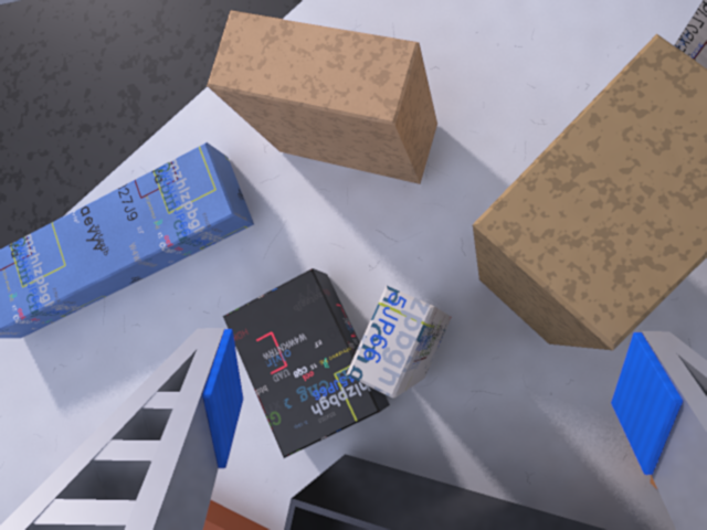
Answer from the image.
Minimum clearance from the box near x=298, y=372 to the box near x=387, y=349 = 0.8 cm
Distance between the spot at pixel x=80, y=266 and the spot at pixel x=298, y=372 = 10.0 cm
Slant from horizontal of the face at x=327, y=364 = 0°
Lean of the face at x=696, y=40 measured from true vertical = 0°
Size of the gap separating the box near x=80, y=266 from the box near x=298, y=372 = 3.3 cm
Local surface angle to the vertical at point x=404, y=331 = 90°
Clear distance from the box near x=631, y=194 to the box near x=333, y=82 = 4.1 cm
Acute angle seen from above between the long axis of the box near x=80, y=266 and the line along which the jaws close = 24°
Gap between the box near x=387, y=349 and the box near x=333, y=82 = 4.5 cm
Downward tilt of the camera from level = 75°
